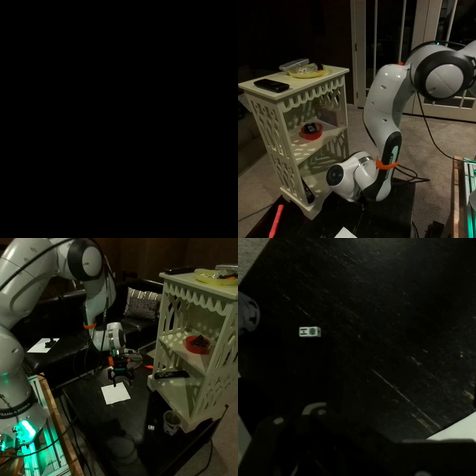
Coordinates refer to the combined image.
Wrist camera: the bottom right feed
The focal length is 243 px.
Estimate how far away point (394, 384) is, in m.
0.37
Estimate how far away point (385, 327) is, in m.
0.38
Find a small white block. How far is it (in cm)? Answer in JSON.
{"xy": [310, 332], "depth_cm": 40.3}
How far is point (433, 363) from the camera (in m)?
0.36
